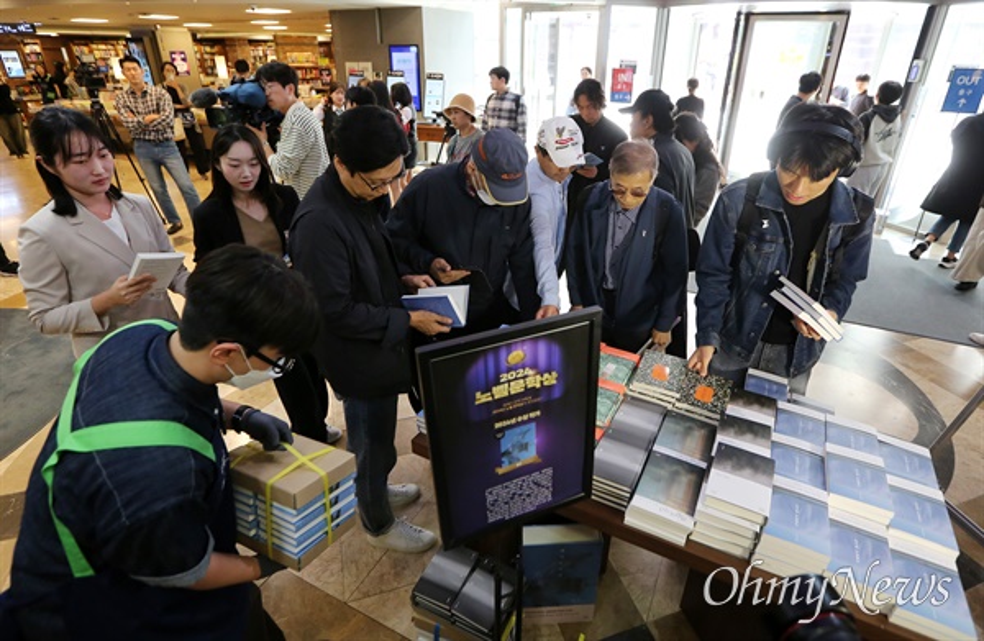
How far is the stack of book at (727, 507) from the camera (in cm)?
128.4
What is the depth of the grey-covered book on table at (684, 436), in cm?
153.7
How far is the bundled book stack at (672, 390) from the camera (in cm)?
168.8
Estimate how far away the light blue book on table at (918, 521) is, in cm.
129.8
